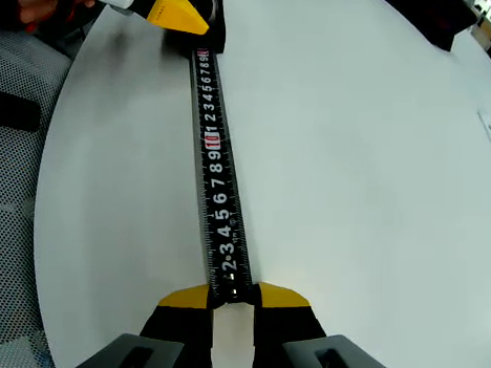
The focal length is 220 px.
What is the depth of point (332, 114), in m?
0.158
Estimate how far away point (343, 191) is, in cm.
13.9
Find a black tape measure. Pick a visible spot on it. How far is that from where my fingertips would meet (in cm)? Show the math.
Where the fingertips would meet: at (240, 277), depth ≈ 12.5 cm
Black tape measure: at (221, 221), depth ≈ 12.1 cm
Forward = object depth − fingertip depth = 12.1 − 12.5 = -0.4 cm
Right of the fingertips ≈ -1.1 cm
Down from the fingertips ≈ -3.7 cm
Straight-line distance = √(forward² + right² + down²) = √((-0.4)² + (-1.1)² + (-3.7)²) = 3.9 cm
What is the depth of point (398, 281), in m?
0.115
